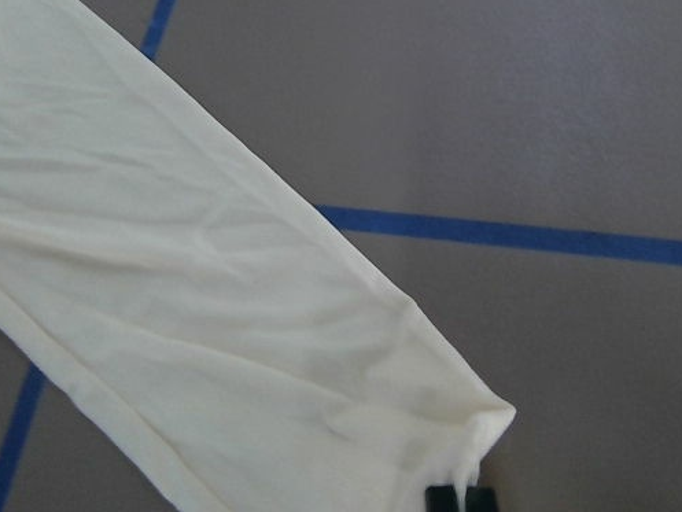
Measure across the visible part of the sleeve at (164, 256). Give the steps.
Real size ≈ 12.6 cm
Opposite edges: (50, 379), (257, 158)
Size in pixels = √((257 - 50)² + (379 - 158)²) = 303 px
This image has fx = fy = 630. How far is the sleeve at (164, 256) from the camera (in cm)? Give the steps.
Distance = focal length × real size / size in pixels = 630 × 12.6 / 303 = 26.2 cm
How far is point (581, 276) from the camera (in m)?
0.251
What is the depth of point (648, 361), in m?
0.235
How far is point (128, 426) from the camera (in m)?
0.252
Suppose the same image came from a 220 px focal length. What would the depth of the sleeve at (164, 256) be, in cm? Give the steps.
Distance = focal length × real size / size in pixels = 220 × 12.6 / 303 = 9.1 cm
